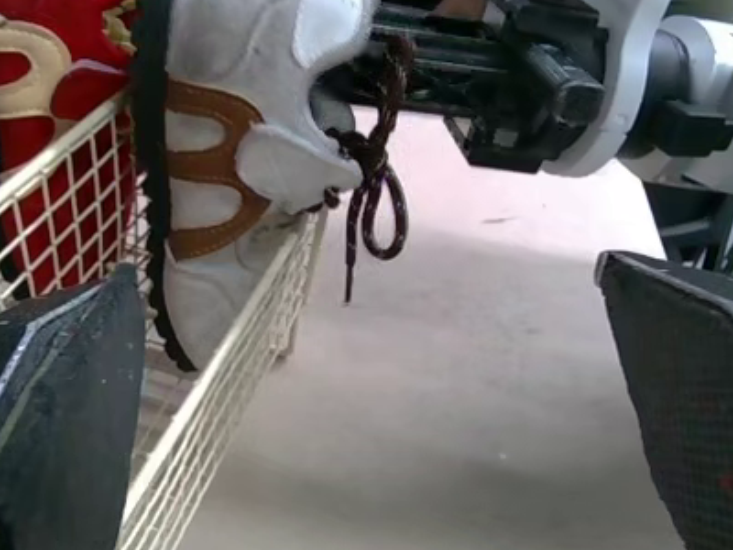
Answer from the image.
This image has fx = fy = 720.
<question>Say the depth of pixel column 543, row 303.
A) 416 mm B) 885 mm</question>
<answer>A</answer>
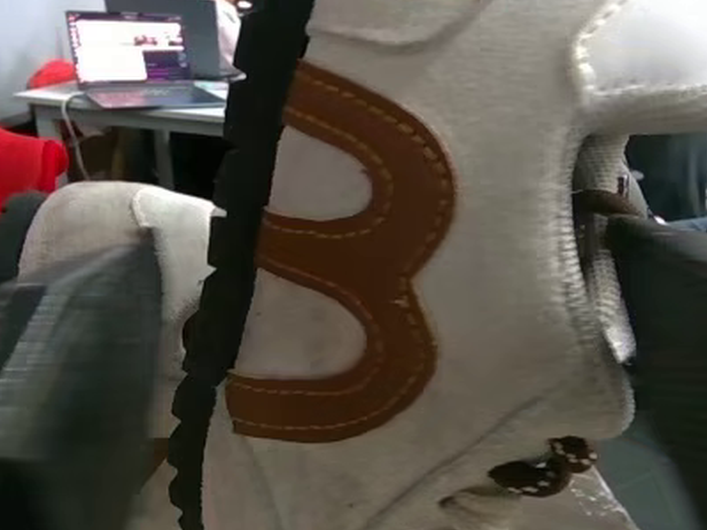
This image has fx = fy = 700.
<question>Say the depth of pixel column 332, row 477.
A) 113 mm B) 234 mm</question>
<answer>A</answer>
